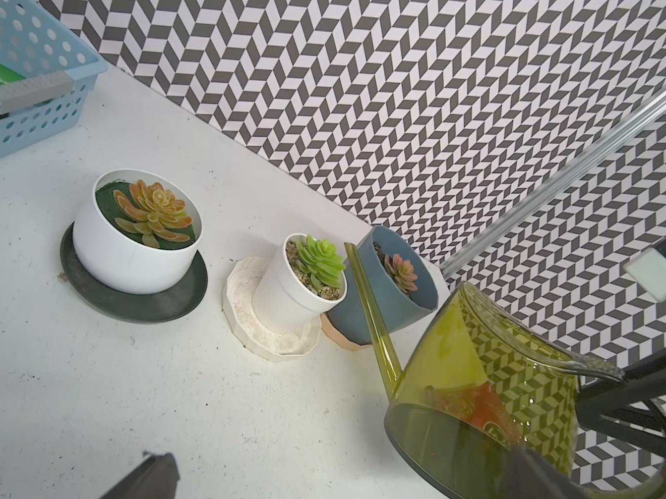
Q1. Give me the range from the camera to the blue-grey pot located at x=398, y=313.
A1. It's roughly 0.449m from the lens.

Q2. How much further from the camera does pixel x=157, y=315 appear to be than pixel x=557, y=495?
A2. 0.236m farther.

Q3. Quick one: depth of pixel x=115, y=301?
A3. 0.288m, roughly.

Q4. What's the depth of pixel x=102, y=116 in this frame?
A4. Approximately 0.431m.

Q5. Let me check the distance from pixel x=557, y=495 to the blue-grey pot located at x=398, y=313.
A5. My estimate is 0.380m.

